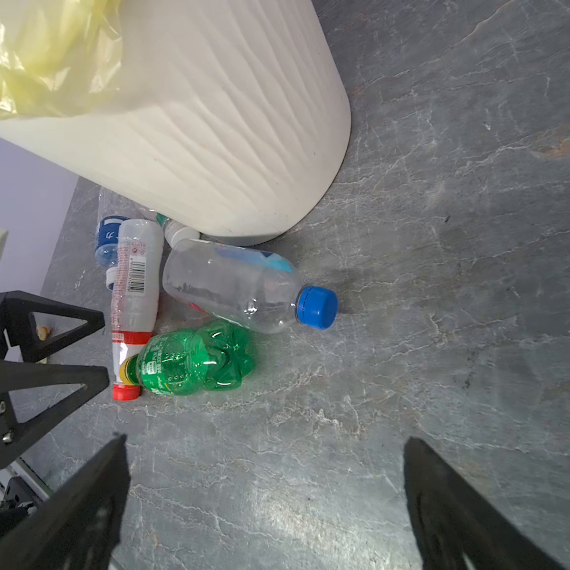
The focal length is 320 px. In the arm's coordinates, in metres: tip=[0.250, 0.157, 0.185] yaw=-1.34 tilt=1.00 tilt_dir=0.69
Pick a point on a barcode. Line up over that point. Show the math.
Barcode: pixel (137, 266)
Where the gripper would land: (400, 429)
Offset right in the picture ≈ -0.267 m
Offset up in the picture ≈ 0.167 m
Picture right, in the arm's axes = (cos(yaw), sin(yaw)) = (cos(-1.34), sin(-1.34)) = (0.229, -0.973)
Picture up, in the arm's axes = (-sin(yaw), cos(yaw)) = (0.973, 0.229)
Move = offset right · picture right + offset up · picture up = -0.267 · (0.229, -0.973) + 0.167 · (0.973, 0.229) = (0.101, 0.298) m
Target = tip + move = (0.250, 0.157) + (0.101, 0.298) = (0.351, 0.455) m
Distance to move = √(0.101² + 0.298²) = 0.315 m
Already lined up (within 0.02 m)? 0.315 ≥ 0.02, so no
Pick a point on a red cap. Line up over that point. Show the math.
Red cap: pixel (125, 393)
Where the gripper would land: (400, 429)
Offset right in the picture ≈ -0.298 m
Offset up in the picture ≈ 0.033 m
Picture right, in the arm's axes = (cos(yaw), sin(yaw)) = (cos(-1.34), sin(-1.34)) = (0.229, -0.973)
Picture up, in the arm's axes = (-sin(yaw), cos(yaw)) = (0.973, 0.229)
Move = offset right · picture right + offset up · picture up = -0.298 · (0.229, -0.973) + 0.033 · (0.973, 0.229) = (-0.036, 0.298) m
Target = tip + move = (0.250, 0.157) + (-0.036, 0.298) = (0.214, 0.455) m
Distance to move = √((-0.036)² + 0.298²) = 0.300 m
Already lined up (within 0.02 m)? 0.300 ≥ 0.02, so no
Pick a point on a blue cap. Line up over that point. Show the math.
Blue cap: pixel (318, 303)
Where the gripper would land: (400, 429)
Offset right in the picture ≈ -0.035 m
Offset up in the picture ≈ 0.082 m
Picture right, in the arm's axes = (cos(yaw), sin(yaw)) = (cos(-1.34), sin(-1.34)) = (0.229, -0.973)
Picture up, in the arm's axes = (-sin(yaw), cos(yaw)) = (0.973, 0.229)
Move = offset right · picture right + offset up · picture up = -0.035 · (0.229, -0.973) + 0.082 · (0.973, 0.229) = (0.072, 0.053) m
Target = tip + move = (0.250, 0.157) + (0.072, 0.053) = (0.322, 0.210) m
Distance to move = √(0.072² + 0.053²) = 0.089 m
Already lined up (within 0.02 m)? 0.089 ≥ 0.02, so no
